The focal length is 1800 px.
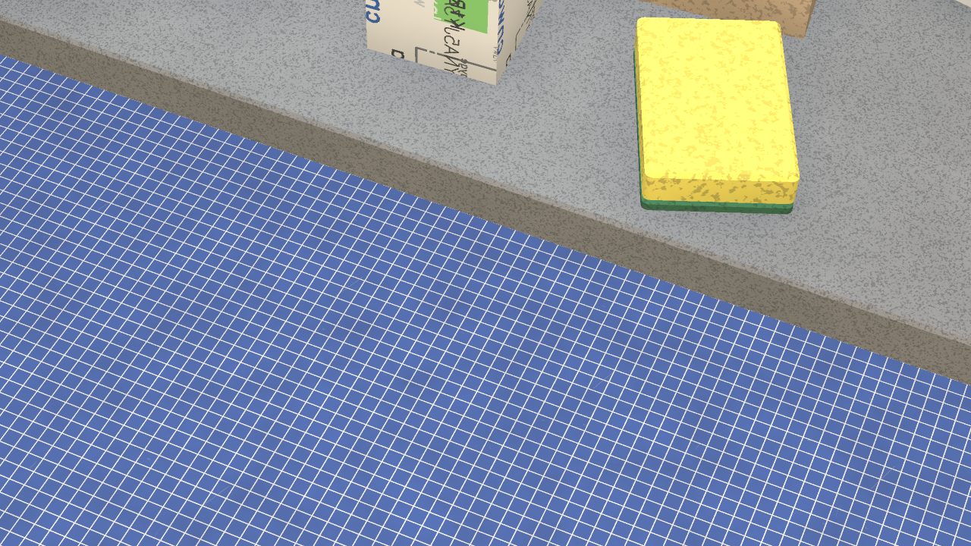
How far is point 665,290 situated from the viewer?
1966 mm

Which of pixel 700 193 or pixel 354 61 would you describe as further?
pixel 354 61

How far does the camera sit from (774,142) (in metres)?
0.838

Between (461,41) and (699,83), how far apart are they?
11.8cm

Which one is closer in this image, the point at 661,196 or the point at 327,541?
the point at 661,196

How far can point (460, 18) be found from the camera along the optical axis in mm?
870

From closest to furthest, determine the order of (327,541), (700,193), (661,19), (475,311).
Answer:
(700,193), (661,19), (327,541), (475,311)

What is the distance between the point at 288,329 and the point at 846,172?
1129 mm

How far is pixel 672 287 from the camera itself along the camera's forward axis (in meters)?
1.969

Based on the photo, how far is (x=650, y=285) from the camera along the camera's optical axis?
6.461 feet

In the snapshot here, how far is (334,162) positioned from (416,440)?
37.98 inches

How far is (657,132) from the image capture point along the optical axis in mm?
841

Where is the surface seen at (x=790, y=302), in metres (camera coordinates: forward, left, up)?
(0.826, -0.140, -0.014)

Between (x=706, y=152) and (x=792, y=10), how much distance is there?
4.79 inches

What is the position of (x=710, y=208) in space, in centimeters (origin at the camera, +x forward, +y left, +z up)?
(84.0, -10.5, 3.0)

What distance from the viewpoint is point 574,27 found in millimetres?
924

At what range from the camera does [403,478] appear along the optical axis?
179.8 centimetres
